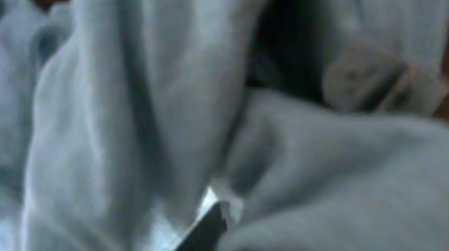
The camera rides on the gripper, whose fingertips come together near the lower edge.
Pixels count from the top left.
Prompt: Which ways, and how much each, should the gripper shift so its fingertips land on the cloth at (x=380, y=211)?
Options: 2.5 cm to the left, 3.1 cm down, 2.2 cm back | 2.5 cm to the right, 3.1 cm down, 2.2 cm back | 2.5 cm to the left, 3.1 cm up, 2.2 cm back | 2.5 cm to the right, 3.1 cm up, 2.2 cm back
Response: 2.5 cm to the right, 3.1 cm up, 2.2 cm back

